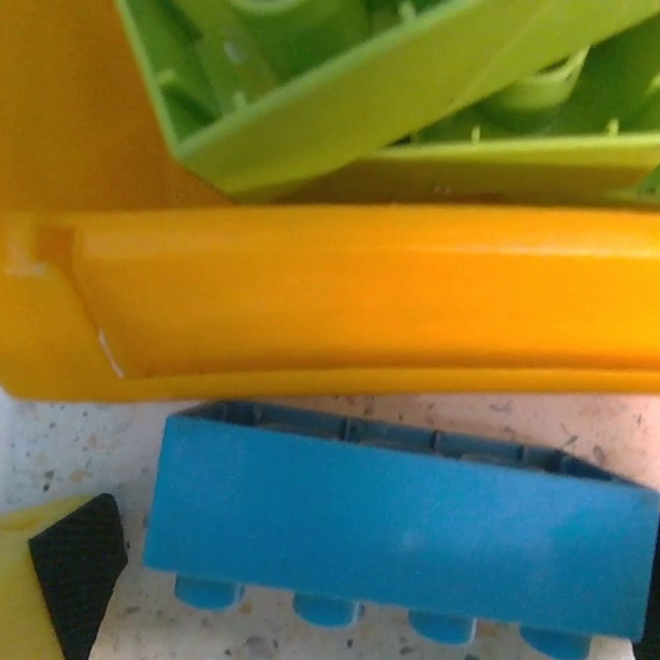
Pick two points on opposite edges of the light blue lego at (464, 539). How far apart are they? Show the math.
Real size ≈ 6.3 cm
Endpoints: (154, 493), (653, 567)
Apparent size = sqrt((653 - 154)^2 + (567 - 493)^2) = 504 px
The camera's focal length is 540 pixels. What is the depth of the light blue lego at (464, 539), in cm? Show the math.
Distance from the camera = focal length * real size / apparent size = 540 * 6.3 / 504 = 6.8 cm
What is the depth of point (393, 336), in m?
0.06
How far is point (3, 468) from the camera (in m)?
0.10
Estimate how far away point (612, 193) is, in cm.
8.3
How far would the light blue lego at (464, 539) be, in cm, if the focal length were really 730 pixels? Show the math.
Distance from the camera = focal length * real size / apparent size = 730 * 6.3 / 504 = 9.1 cm
